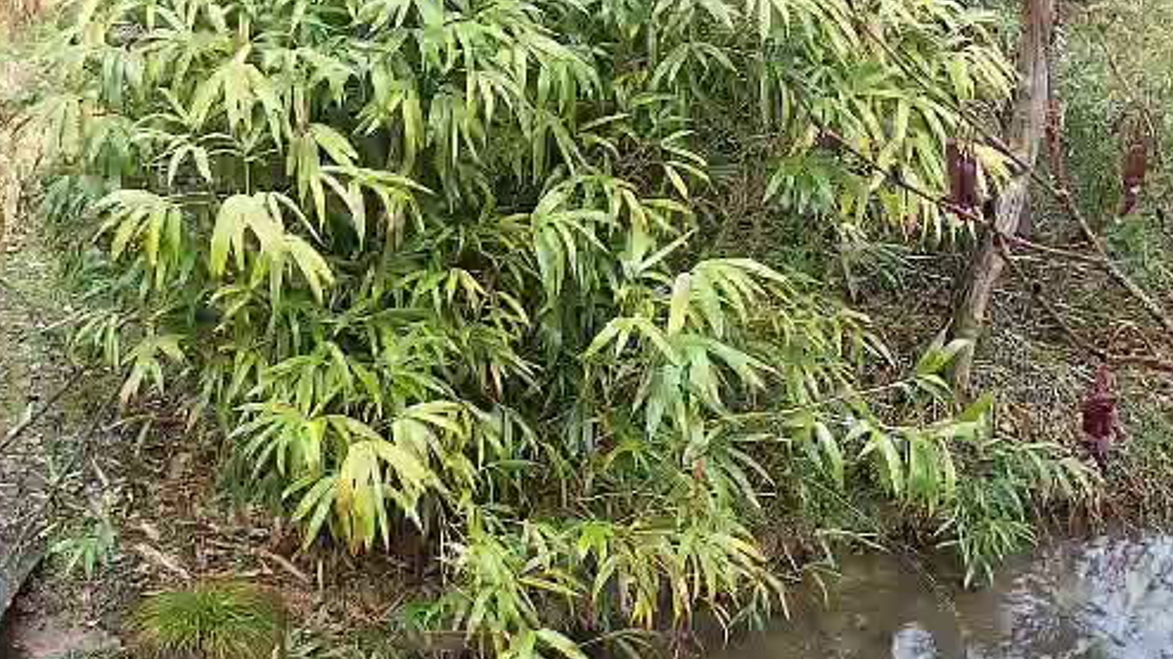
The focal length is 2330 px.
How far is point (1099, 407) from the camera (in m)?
3.58
